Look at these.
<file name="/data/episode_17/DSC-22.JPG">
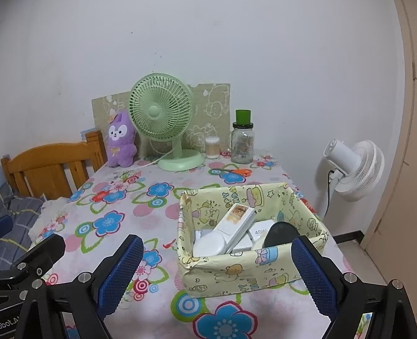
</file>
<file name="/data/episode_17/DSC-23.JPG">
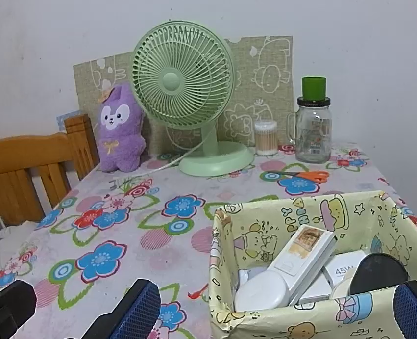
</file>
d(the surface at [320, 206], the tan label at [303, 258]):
67 millimetres
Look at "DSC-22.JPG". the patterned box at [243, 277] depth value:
206 millimetres
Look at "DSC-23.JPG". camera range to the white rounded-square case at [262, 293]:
246 millimetres
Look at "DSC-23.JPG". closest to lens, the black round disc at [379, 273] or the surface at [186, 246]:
the black round disc at [379, 273]
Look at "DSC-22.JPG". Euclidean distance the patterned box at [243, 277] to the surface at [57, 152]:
992 millimetres
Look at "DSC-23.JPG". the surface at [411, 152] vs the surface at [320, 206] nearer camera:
the surface at [320, 206]
